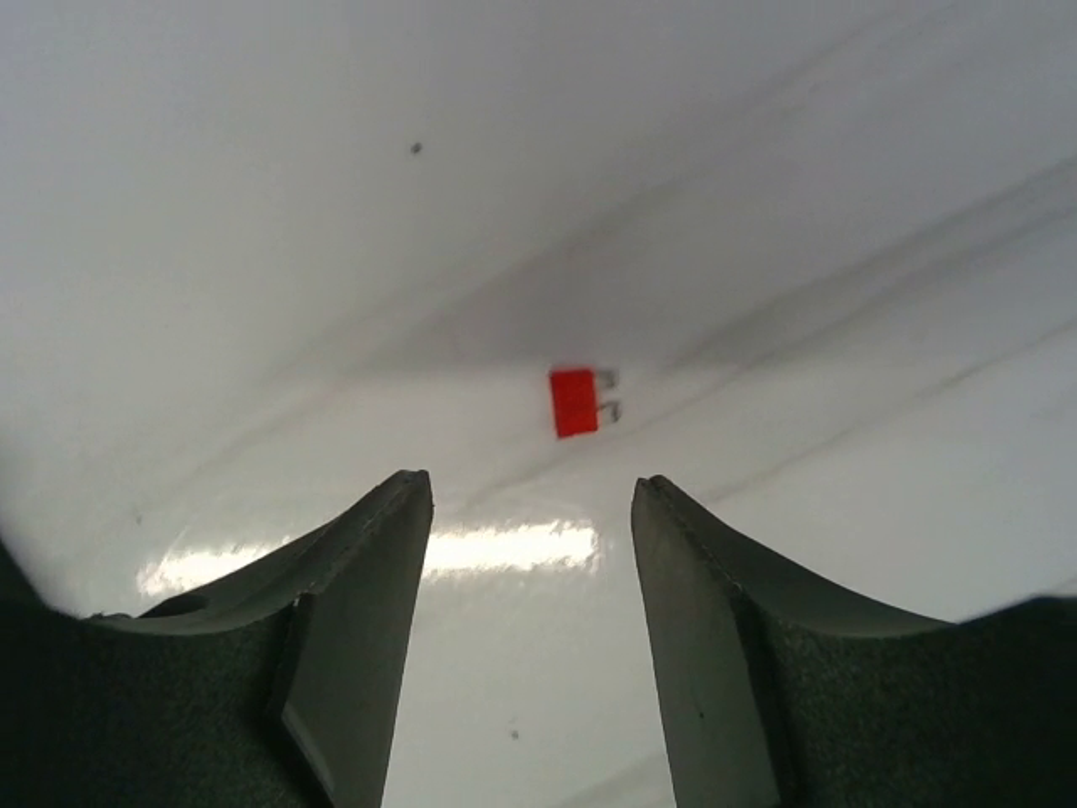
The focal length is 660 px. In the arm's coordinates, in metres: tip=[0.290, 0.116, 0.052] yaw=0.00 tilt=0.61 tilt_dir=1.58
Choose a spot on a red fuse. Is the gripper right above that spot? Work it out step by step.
Red fuse: at (574, 386)
Spot straight below the gripper: (524, 435)
Error right in the image ≈ 0.014 m
Error up in the image ≈ 0.015 m
Image right, in the arm's axes = (cos(yaw), sin(yaw)) = (cos(0.00), sin(0.00)) = (1.000, 0.000)
Image up, in the arm's axes = (-sin(yaw), cos(yaw)) = (0.000, 1.000)
Move = error right × image right + error up × image up = 0.014 × (1.000, 0.000) + 0.015 × (0.000, 1.000) = (0.014, 0.015) m
Goal = tip + move = (0.290, 0.116) + (0.014, 0.015) = (0.304, 0.131) m
Length of the move = √(0.014² + 0.015²) = 0.021 m
Lined up (within 0.02 m)? 0.021 ≥ 0.02, so no
